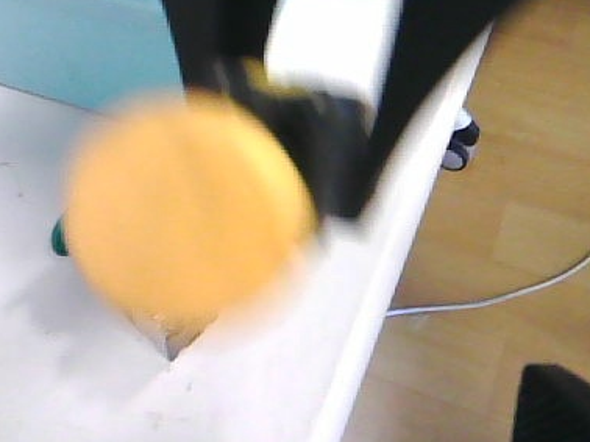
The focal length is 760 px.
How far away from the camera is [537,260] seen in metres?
1.258

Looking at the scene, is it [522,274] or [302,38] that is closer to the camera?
[302,38]

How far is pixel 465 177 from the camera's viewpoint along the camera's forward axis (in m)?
1.336

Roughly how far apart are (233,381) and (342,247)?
0.083m

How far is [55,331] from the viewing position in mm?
351

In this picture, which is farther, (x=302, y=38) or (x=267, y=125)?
(x=302, y=38)

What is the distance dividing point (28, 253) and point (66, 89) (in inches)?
3.60

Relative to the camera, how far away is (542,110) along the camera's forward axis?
1.402 metres

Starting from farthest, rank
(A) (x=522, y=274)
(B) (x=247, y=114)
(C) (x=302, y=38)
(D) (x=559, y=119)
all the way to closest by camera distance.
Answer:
(D) (x=559, y=119)
(A) (x=522, y=274)
(C) (x=302, y=38)
(B) (x=247, y=114)

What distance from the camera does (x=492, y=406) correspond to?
3.761 ft

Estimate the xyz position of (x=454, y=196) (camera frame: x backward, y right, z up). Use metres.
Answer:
(-1.319, 0.273, 0.043)

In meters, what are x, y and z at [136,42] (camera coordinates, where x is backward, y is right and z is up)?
(-0.342, -0.072, 0.081)

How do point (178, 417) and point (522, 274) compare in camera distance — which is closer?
point (178, 417)

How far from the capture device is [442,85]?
0.158 metres

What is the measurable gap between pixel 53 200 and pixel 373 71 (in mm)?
186

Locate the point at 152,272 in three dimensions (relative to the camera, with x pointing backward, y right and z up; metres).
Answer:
(-0.112, -0.021, -0.008)

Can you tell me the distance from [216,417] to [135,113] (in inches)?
9.76

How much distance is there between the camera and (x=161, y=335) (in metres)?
0.320

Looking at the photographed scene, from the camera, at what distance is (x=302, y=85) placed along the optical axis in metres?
0.138

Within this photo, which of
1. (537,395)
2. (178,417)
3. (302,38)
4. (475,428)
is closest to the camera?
(537,395)

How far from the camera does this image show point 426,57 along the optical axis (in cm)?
15.3

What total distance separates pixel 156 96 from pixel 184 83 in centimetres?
22.0

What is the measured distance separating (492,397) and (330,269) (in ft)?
2.843
